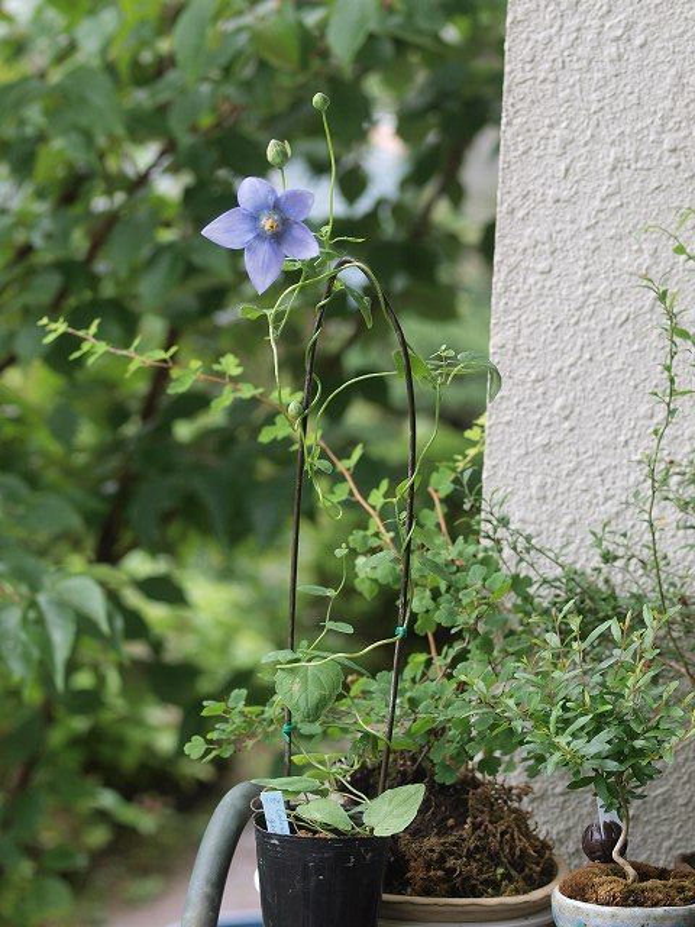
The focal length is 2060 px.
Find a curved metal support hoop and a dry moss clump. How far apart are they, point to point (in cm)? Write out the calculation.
Curved metal support hoop: at (407, 514), depth ≈ 127.7 cm
Dry moss clump: at (466, 840), depth ≈ 133.1 cm
Difference across the image ≈ 21.5 cm
Depth difference = 133.1 - 127.7 = 5.4 cm
Straight-line distance = √(difference across the image² + depth difference²) = √(21.5² + 5.4²) = 22.2 cm
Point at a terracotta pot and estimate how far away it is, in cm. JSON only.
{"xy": [472, 908], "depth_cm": 128.7}
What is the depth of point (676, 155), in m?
1.446
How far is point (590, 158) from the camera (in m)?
1.466
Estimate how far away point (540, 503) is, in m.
1.484
